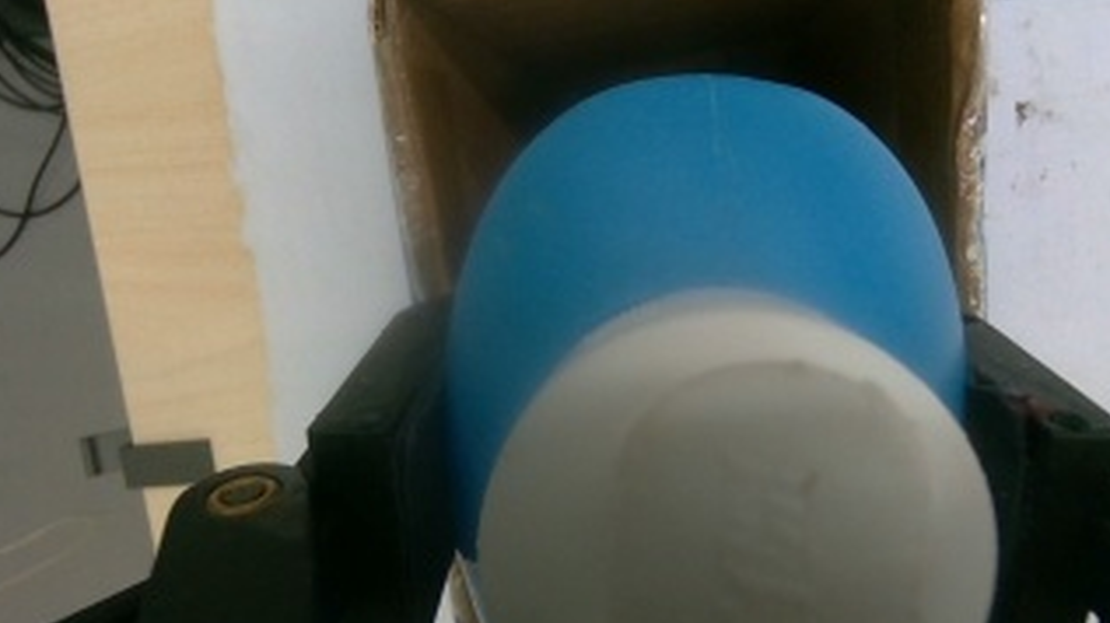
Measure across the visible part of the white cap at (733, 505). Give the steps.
Actual size ≈ 4.0 cm
Opposite edges: (484, 505), (989, 505)
Size in the image = 989 − 484 = 505 px
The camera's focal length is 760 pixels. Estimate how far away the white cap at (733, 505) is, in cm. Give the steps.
Depth = focal length × actual size ÷ size in the image = 760 × 4.0 ÷ 505 = 6.0 cm
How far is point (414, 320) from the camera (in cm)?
10.0
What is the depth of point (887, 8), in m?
0.150
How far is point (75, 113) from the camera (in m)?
0.331
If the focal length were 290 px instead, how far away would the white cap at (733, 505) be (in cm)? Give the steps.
Depth = focal length × actual size ÷ size in the image = 290 × 4.0 ÷ 505 = 2.3 cm
